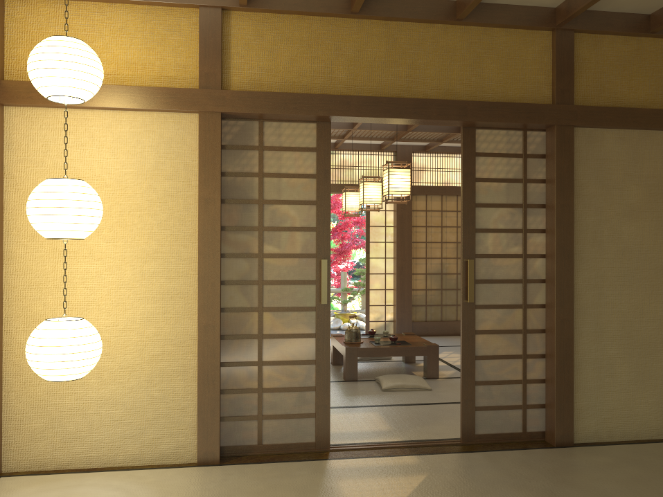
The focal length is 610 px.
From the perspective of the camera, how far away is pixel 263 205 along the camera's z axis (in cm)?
412

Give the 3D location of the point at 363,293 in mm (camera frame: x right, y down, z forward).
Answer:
(601, 855, 11578)

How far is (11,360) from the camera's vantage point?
3.76m

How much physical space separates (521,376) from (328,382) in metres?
1.40

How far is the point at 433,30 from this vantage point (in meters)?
4.17

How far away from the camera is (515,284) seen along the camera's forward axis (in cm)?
439

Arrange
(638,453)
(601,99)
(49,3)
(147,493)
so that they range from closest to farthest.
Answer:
(147,493) → (49,3) → (638,453) → (601,99)

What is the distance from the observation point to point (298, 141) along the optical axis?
4159 mm

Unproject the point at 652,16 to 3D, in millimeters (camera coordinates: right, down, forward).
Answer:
(2267, -1634, 4301)

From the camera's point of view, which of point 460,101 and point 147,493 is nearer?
point 147,493

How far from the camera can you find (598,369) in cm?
434

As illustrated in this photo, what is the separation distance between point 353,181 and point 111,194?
19.6 ft

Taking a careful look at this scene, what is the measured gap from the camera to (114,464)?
3853 millimetres

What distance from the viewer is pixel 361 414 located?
5020 millimetres

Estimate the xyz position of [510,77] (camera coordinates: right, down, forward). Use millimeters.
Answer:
(1246, -1186, 4247)

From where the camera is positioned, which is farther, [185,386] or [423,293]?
[423,293]

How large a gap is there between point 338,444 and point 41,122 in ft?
9.36

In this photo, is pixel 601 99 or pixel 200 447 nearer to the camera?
pixel 200 447

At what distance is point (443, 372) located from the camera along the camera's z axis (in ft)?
22.3

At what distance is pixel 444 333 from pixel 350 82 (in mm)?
6345

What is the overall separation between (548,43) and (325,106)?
1.67 meters

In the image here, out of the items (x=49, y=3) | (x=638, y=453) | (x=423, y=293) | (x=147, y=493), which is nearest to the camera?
(x=147, y=493)

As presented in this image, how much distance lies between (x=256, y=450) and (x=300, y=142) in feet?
6.84
